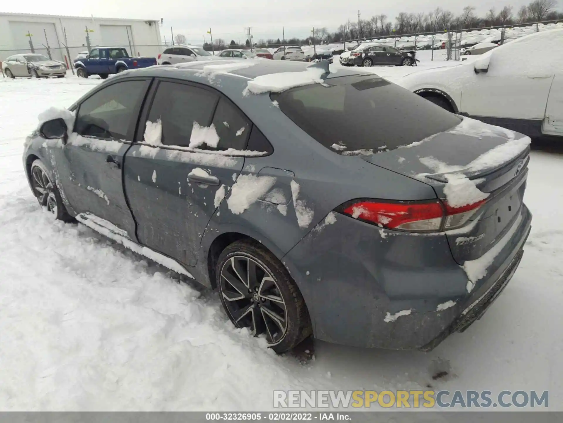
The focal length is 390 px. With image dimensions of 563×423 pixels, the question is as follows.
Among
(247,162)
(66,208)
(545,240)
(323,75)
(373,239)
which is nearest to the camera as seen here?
(373,239)

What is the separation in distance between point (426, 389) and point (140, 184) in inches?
91.4

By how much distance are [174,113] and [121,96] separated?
746mm

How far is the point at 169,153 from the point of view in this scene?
2.71 metres

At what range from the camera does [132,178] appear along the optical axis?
2955 millimetres

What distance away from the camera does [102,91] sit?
342cm

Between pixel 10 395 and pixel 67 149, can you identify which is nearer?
pixel 10 395

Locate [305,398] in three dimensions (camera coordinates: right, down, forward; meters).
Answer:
(0.14, 1.04, 2.19)

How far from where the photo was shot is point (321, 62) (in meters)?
2.87

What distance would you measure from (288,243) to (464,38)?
119 ft

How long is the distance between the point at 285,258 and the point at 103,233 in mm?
2157

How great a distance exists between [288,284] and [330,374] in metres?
0.64

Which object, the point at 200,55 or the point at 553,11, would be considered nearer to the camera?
the point at 200,55

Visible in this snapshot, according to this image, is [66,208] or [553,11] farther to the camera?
[553,11]

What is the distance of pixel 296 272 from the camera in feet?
6.95

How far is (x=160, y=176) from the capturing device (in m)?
2.72

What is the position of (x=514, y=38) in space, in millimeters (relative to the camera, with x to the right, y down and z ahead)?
(14987, -11153, 25281)

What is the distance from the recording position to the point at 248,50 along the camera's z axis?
1158 inches

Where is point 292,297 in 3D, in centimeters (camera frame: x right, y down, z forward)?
(6, 49, 222)

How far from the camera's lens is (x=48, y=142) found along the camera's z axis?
3.92 m

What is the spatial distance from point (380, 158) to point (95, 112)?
2.68m

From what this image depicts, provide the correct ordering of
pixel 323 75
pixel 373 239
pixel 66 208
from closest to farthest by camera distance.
pixel 373 239, pixel 323 75, pixel 66 208

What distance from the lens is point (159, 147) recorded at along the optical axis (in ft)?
9.16
